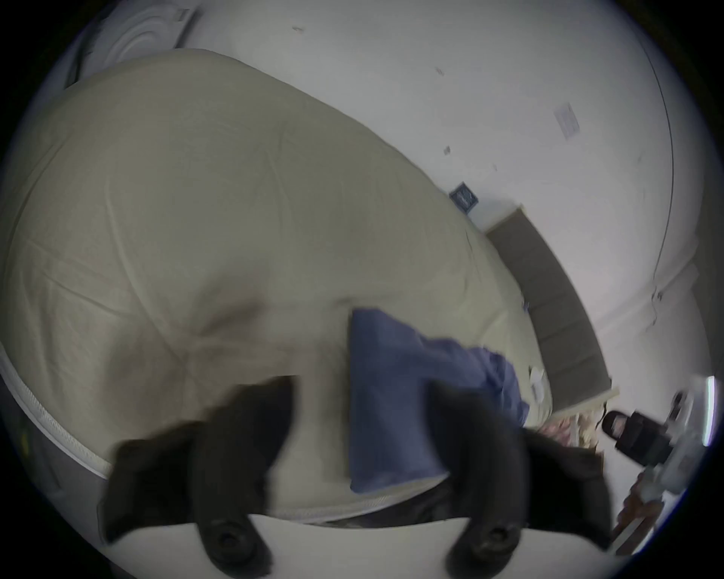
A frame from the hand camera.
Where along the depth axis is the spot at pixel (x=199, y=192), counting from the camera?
About 154 millimeters from the camera.

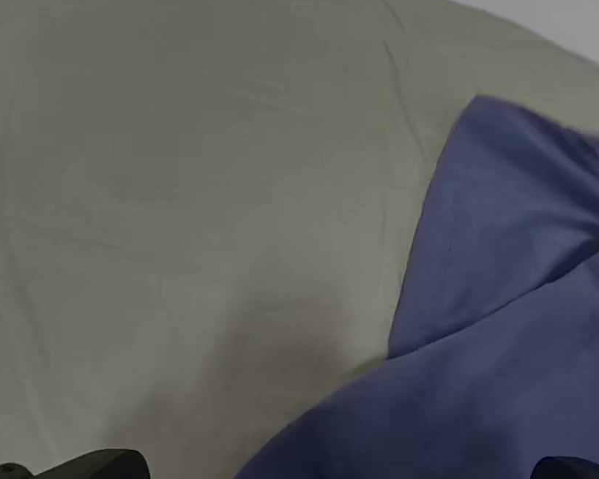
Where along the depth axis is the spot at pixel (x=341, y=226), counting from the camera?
About 218 millimeters from the camera.

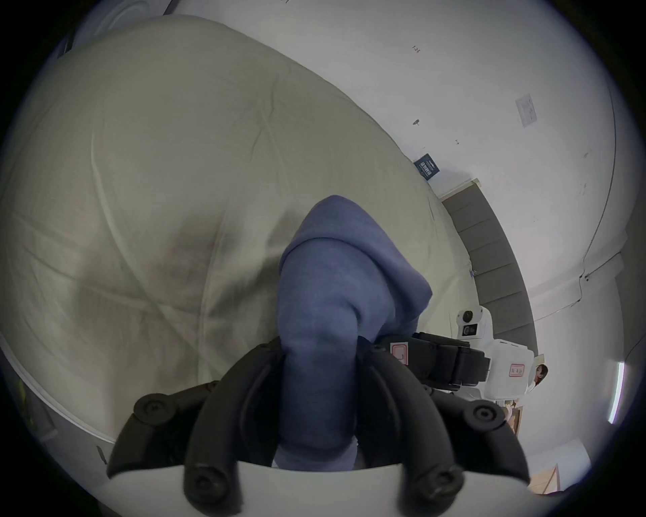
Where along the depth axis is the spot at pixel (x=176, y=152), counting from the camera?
About 120 millimeters from the camera.

